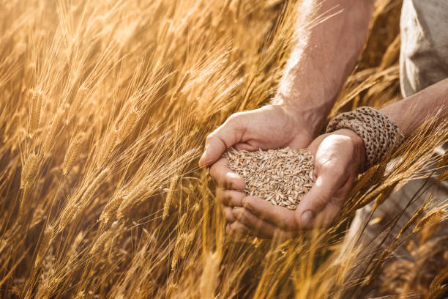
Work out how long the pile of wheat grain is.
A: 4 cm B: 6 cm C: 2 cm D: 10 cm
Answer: D
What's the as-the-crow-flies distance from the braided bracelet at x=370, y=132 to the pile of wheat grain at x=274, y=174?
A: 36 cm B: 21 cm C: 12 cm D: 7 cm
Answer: C
